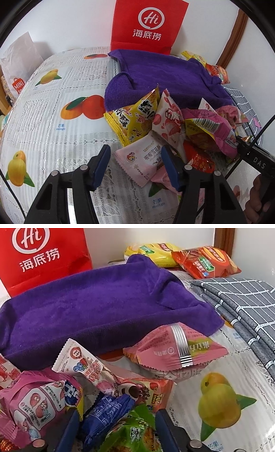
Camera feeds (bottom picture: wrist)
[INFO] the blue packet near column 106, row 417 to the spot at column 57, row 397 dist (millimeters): 38
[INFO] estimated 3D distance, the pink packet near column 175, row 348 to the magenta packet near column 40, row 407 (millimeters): 112
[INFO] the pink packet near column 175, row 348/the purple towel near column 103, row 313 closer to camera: pink packet
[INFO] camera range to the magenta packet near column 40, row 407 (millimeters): 88
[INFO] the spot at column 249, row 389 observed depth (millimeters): 159
